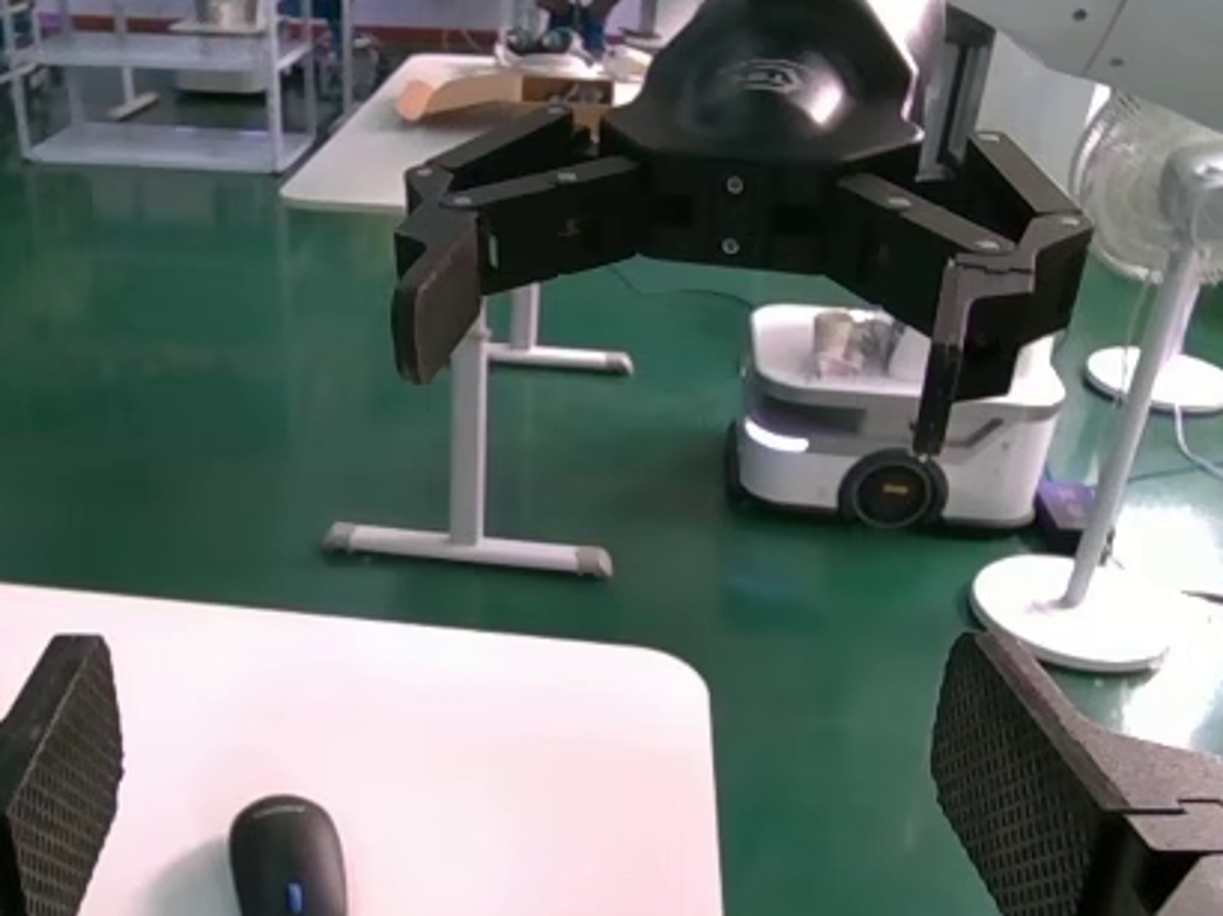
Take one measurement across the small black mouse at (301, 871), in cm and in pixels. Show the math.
True size: about 5.3 cm
Endpoints: (233, 882), (342, 866)
Apparent size = sqrt((342 - 233)^2 + (882 - 866)^2) = 110 px
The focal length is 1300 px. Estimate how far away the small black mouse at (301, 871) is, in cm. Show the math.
Distance = focal length * true size / apparent size = 1300 * 5.3 / 110 = 62.6 cm
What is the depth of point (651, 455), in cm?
275.0
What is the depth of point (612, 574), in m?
2.368
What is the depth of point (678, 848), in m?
0.722
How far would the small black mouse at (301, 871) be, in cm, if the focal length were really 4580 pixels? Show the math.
Distance = focal length * true size / apparent size = 4580 * 5.3 / 110 = 220.7 cm
